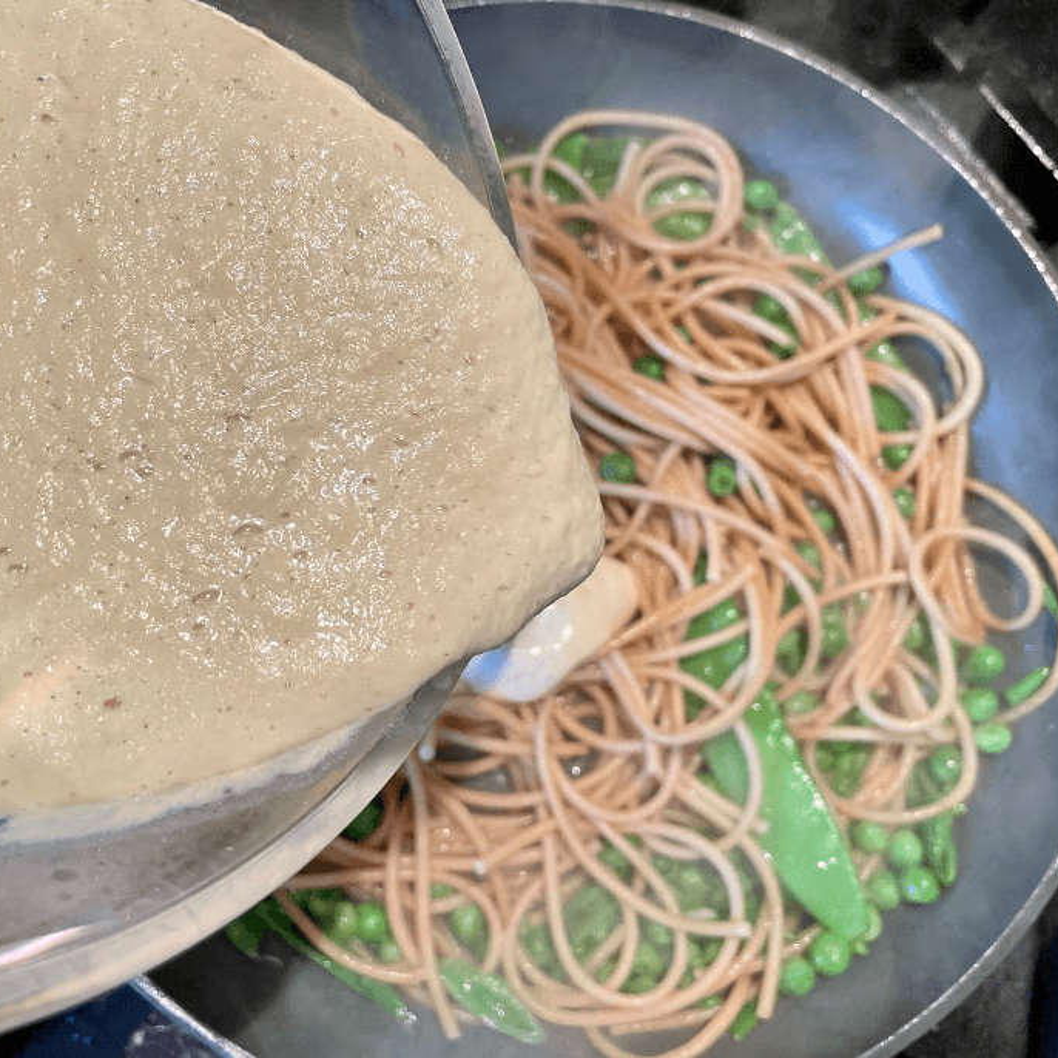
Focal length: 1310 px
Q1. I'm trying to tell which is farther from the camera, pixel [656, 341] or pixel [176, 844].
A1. pixel [656, 341]

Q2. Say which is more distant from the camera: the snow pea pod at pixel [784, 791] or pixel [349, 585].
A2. the snow pea pod at pixel [784, 791]

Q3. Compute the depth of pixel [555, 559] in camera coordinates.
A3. approximately 19.3 cm

